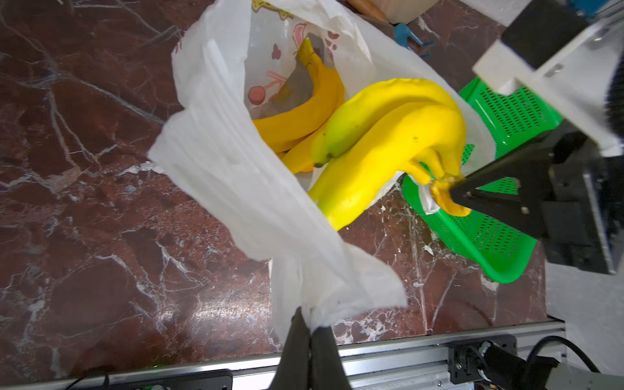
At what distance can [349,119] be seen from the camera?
0.533 feet

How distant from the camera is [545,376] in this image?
350mm

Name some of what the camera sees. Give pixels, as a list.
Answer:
- bag (236,169)
- darker banana (304,111)

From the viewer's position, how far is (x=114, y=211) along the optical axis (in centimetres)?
27.2

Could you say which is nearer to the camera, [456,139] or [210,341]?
[456,139]

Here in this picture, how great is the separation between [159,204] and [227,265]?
11.7cm

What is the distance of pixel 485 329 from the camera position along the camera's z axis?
0.478 meters

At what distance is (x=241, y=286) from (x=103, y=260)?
16.8 cm

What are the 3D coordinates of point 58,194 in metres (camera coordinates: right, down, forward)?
(-0.295, 0.001, 0.256)

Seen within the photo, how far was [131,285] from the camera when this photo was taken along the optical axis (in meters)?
0.273

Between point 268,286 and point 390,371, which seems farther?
point 390,371

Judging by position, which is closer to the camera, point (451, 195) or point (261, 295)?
point (451, 195)

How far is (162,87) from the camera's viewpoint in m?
0.299

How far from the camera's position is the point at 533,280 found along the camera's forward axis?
548 mm

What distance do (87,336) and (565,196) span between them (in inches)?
17.86

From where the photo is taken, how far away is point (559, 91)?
0.417 ft

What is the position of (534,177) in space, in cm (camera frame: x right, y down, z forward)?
(15.4, -1.1, 15.0)

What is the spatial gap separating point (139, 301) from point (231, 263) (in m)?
0.114
